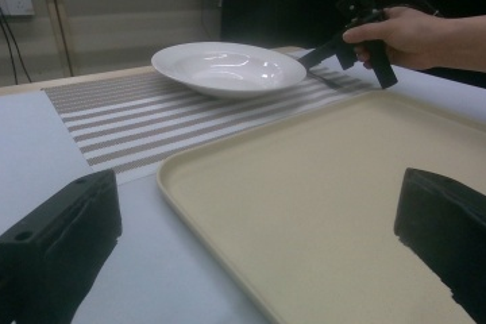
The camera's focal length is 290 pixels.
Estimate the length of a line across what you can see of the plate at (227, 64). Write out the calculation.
Physical size ≈ 20.4 cm
Edges: (151, 62), (305, 78)
Size in the image = √((305 − 151)² + (78 − 62)²) = 155 px
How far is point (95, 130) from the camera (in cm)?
30.2
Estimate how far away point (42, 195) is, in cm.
22.0
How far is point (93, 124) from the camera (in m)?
0.310
